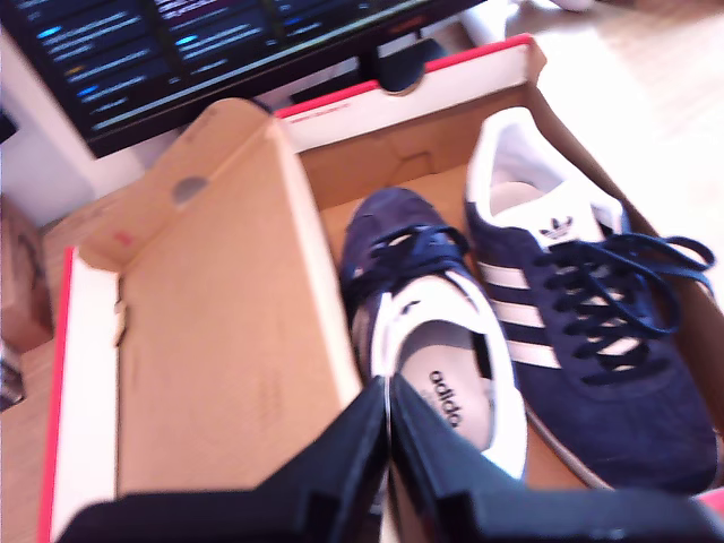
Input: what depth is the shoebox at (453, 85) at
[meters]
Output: 0.406 m.
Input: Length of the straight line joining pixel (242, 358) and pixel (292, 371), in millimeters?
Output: 46 mm.
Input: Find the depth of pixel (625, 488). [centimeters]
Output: 29.2 cm.
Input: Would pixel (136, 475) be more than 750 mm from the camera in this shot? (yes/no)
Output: No.
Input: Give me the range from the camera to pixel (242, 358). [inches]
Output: 11.9 in.
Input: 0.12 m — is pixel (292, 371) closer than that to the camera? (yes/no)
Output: No.
